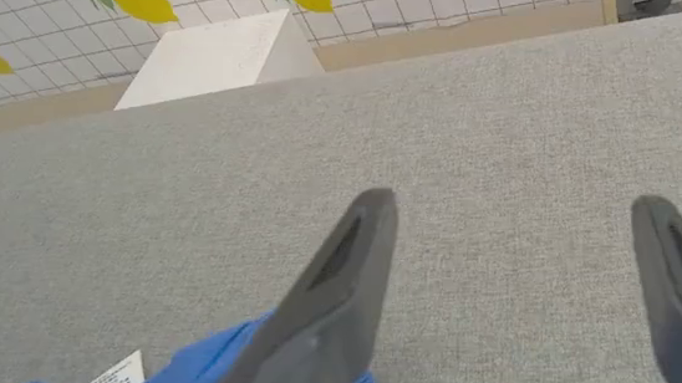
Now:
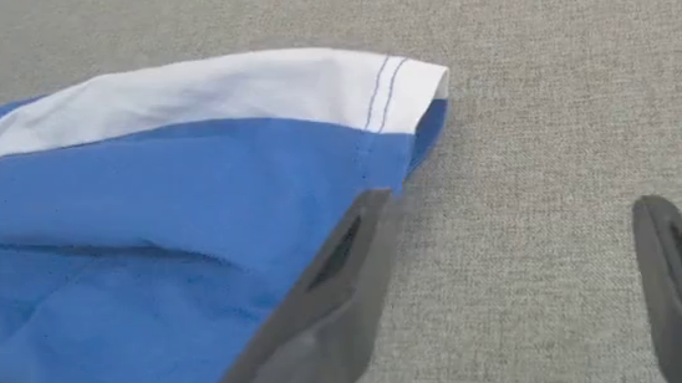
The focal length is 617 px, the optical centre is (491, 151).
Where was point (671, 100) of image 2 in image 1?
[581, 274]
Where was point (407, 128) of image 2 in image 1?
hidden
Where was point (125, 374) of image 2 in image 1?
out of view
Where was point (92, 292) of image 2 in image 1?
out of view
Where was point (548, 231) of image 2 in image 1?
out of view
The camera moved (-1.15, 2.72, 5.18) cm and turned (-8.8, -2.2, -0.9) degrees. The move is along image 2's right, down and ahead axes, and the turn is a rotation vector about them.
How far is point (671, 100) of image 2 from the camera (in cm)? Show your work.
Same point in image 1: (581, 274)
Lens distortion: small
With the camera's turn undone = (581, 274) rotated by (8.8, 2.2, 0.9) degrees = (602, 180)
Shift in y = 180 − 100 = 80 px
Pixels from centre = 180 − 151 = 29 px
Depth = (focal length × move down − pixels from centre × move ahead) / shift = (617 × 2.72 − 29 × 5.18) / 80 = (1678.24 − 150.22) / 80 = 1528.02 / 80 = 19.1 cm
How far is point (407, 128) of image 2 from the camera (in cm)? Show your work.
Same point in image 1: hidden, so can't triangulate
Estimated depth ≈ 17.6 cm
